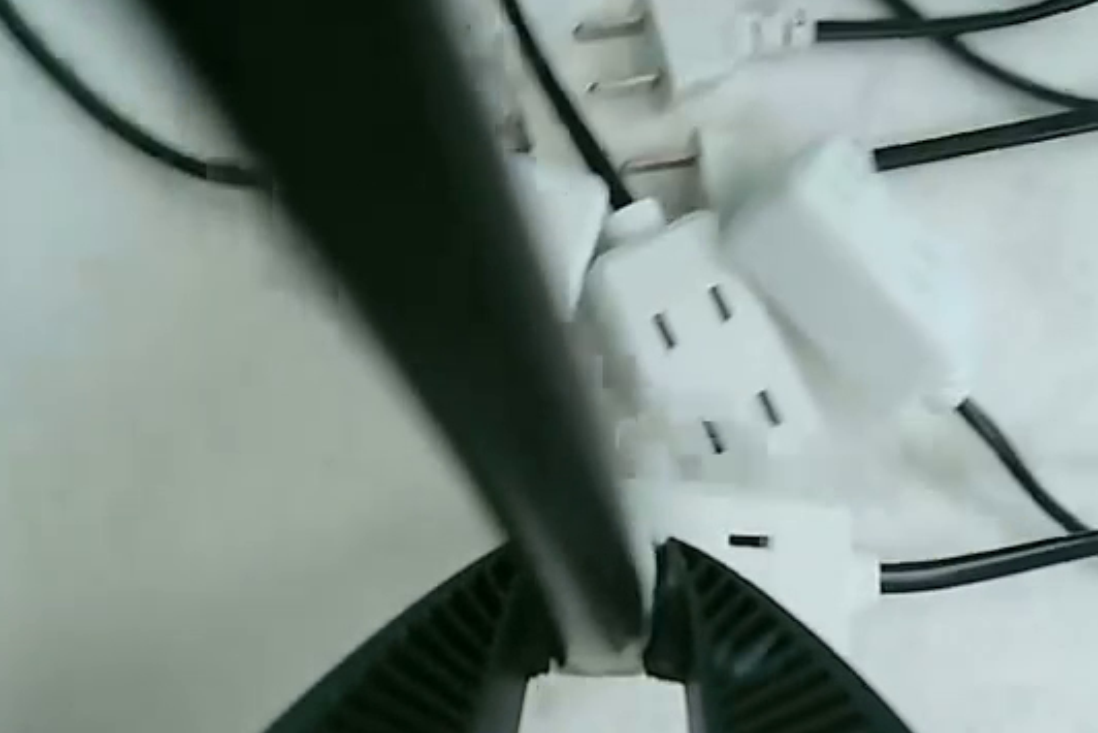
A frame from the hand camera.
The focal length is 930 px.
the white plug at 826,244 est. width (centimeters) = 3.0
lens-to-white plug at 826,244 distance (centimeters) = 17.6
real length of the white plug at 826,244 (centimeters) = 5.5
